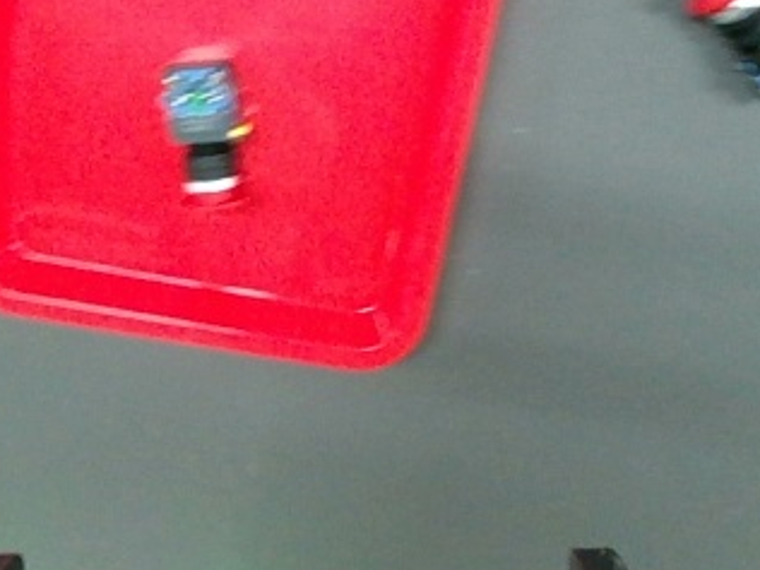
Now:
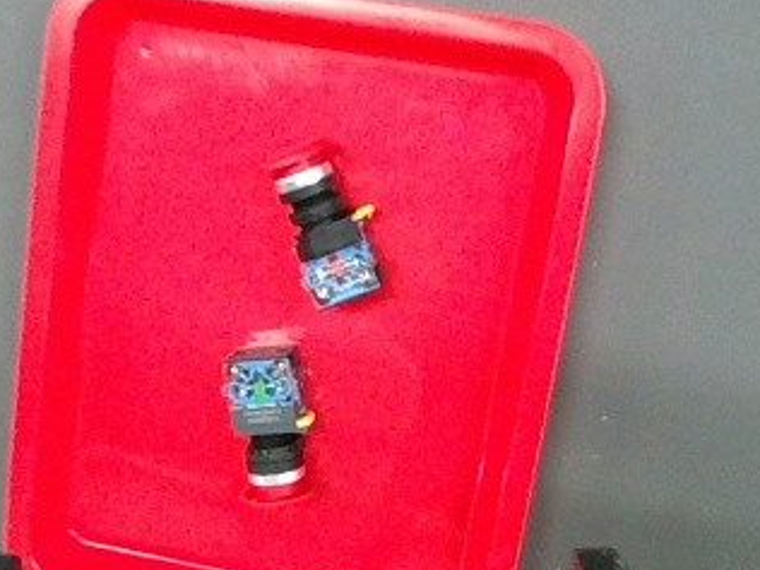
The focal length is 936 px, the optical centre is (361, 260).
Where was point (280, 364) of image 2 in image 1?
[215, 74]
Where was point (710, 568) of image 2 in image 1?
[605, 269]
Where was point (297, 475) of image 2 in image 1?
[231, 182]
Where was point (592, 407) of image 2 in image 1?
[509, 122]
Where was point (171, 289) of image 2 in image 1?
[101, 1]
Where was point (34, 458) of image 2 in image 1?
out of view
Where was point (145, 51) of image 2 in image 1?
out of view
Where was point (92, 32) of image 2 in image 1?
out of view
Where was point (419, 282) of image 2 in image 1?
out of view
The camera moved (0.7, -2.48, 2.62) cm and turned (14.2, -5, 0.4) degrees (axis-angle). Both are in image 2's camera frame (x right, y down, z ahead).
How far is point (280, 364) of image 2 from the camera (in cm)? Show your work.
Match in image 1: (215, 74)
Lens distortion: small
Without the rotation = (215, 74) rotated by (-14.2, 5, -0.4) degrees = (300, 310)
Parallax in y = 310 - 364 = -54 px
Pixels from centre = 310 - 260 = 50 px
Depth = (focal length * move down - pixels from centre * move ahead) / parallax = (936 * (-2.48) - 50 * 2.62) / (-54) = (-2321.28 - 131) / (-54) = -2452.28 / (-54) = 45.4 cm
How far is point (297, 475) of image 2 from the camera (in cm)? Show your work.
Match in image 1: (231, 182)
Lens distortion: small
Without the rotation = (231, 182) rotated by (-14.2, 5, -0.4) degrees = (313, 416)
Parallax in y = 416 - 475 = -59 px
Pixels from centre = 416 - 260 = 156 px
Depth = (focal length * move down - pixels from centre * move ahead) / parallax = (936 * (-2.48) - 156 * 2.62) / (-59) = (-2321.28 - 408.72) / (-59) = -2730 / (-59) = 46.3 cm
